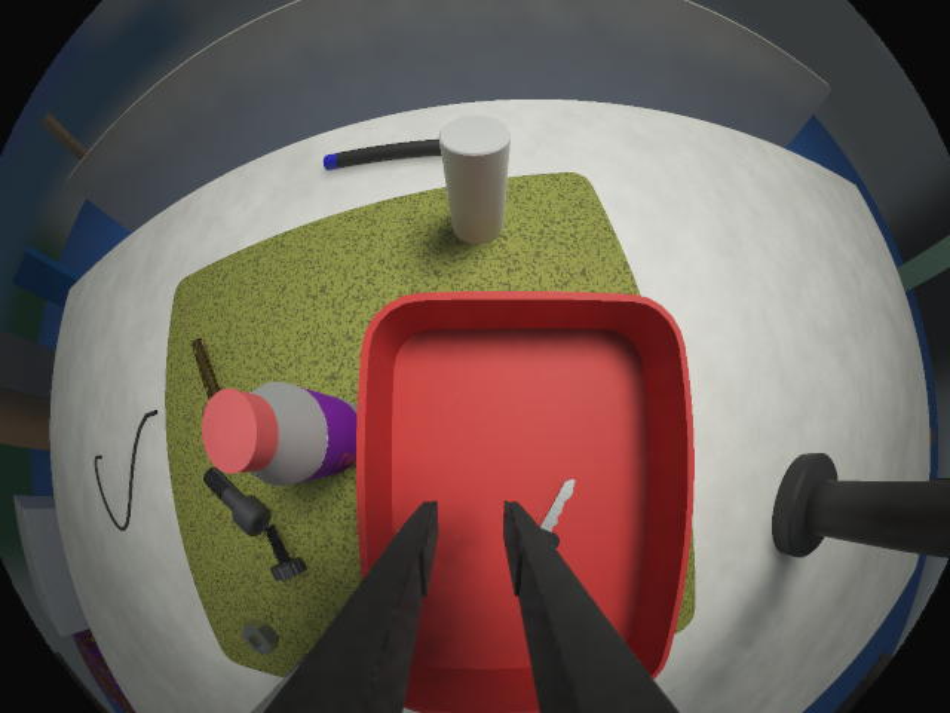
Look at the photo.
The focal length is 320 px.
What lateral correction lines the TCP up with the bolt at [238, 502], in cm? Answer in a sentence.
The horizontal offset in the image from the tool tip to the bolt at [238, 502] is 15.0 cm left.

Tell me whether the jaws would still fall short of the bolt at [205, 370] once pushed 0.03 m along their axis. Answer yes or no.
Yes.

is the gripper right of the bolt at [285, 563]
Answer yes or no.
Yes.

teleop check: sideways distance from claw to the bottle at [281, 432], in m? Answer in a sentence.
For the fingers to line up with the bottle at [281, 432], the hand should shift 0.069 m left.

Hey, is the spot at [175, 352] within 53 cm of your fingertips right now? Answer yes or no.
Yes.

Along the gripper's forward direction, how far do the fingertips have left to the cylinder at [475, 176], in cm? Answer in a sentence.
Looking down the gripper's axis, the fingertips are behind the cylinder at [475, 176] by 3.2 cm.

